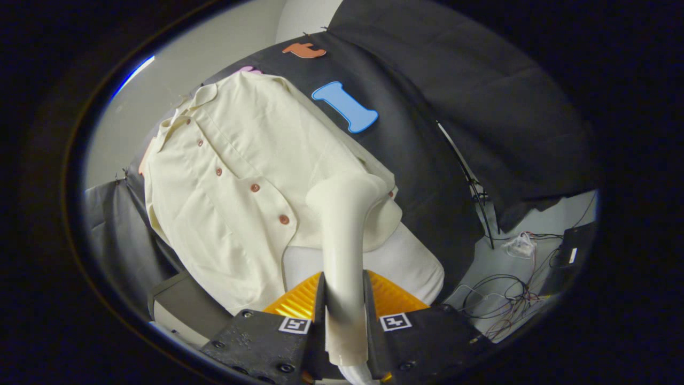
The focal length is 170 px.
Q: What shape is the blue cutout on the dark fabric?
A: It is shaped like a spool or bone, with a narrow middle and wider ends.
Q: Would you say the steamer at (x=342, y=240) or the dark cloth at (x=455, y=107) is farther from the camera?
A: the dark cloth
Q: Please tell me the depth of the cream shirt at (x=230, y=177) as seen from the camera. A rough figure will do.
A: 237 mm
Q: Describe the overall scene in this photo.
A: A cream garment with brown buttons is laid out over a pale board in front of black fabric, with colourful cutouts nearby. A gripper with yellow fingers holds a white tool in the foreground. Loose cables lie on the floor to the right.
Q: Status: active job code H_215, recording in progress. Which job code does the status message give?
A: Job code H_215
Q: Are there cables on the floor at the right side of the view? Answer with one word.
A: Yes
Q: From where the camera is, is the spot at (x=437, y=215) the more distant one compared to the spot at (x=241, y=140)?
A: yes
